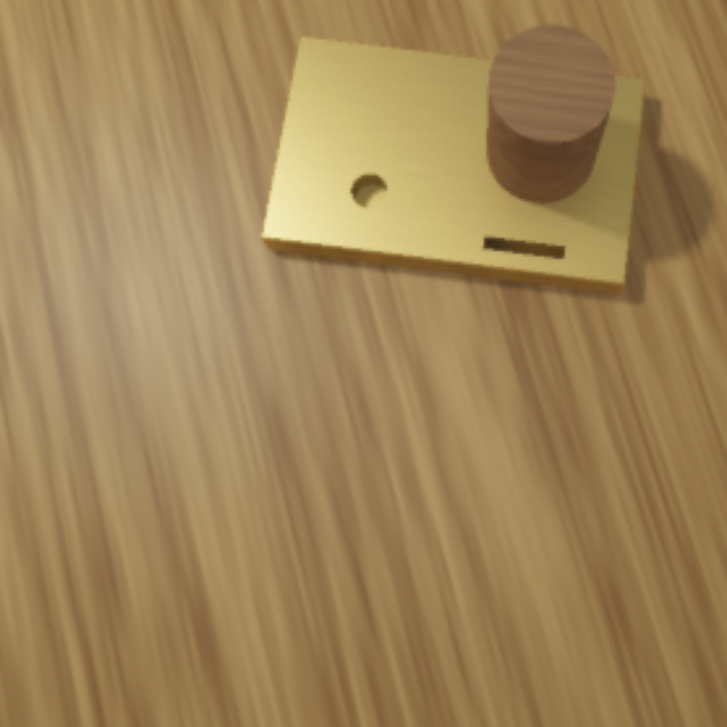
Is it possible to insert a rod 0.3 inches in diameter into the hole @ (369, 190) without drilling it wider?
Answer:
yes
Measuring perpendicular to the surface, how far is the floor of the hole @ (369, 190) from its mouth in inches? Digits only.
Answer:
0.5
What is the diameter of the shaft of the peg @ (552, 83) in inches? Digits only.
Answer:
1.5
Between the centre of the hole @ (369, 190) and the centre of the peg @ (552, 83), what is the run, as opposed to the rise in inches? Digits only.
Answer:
2.4
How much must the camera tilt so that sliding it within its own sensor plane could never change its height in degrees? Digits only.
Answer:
12
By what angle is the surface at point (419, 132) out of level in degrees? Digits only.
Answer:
0
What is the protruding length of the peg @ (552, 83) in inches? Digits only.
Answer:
2.2
